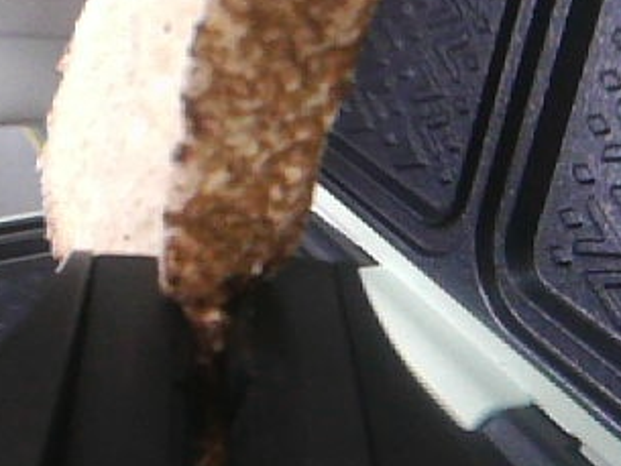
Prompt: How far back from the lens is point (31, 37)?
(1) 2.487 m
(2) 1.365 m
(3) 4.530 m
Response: 2

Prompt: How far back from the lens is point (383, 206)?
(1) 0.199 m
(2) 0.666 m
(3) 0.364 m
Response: 3

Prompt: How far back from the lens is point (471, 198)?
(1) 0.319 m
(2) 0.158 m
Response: 1

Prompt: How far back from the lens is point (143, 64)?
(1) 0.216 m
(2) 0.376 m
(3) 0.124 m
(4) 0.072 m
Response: 3

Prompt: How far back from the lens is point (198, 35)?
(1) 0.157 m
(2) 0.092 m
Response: 2

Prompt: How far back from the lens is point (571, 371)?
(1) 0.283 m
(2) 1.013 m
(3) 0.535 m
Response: 1

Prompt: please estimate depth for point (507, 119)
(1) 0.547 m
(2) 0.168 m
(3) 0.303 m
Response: 3

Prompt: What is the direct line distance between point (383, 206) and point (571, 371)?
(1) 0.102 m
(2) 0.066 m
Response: 1

